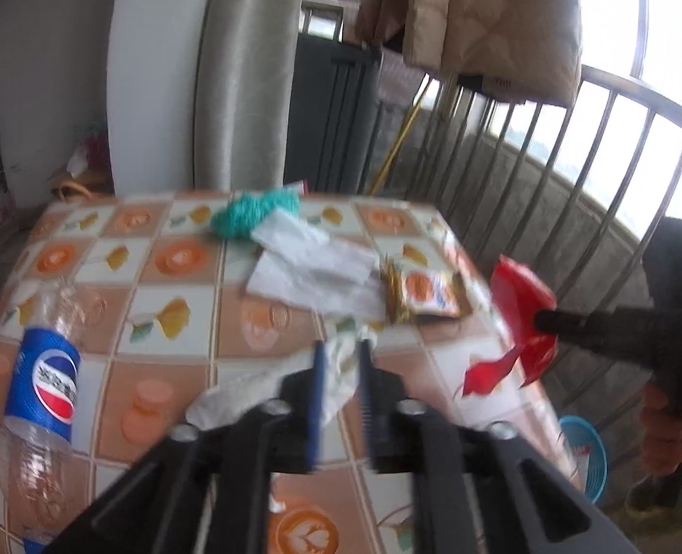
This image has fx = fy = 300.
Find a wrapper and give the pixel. (521, 322)
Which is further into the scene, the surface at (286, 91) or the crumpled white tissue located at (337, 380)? the surface at (286, 91)
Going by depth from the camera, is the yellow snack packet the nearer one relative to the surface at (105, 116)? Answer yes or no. yes
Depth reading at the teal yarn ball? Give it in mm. roughly 333 millimetres
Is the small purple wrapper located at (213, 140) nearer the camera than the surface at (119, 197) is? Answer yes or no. The camera can't see the small purple wrapper from here.
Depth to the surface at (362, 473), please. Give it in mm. roughly 180 millimetres
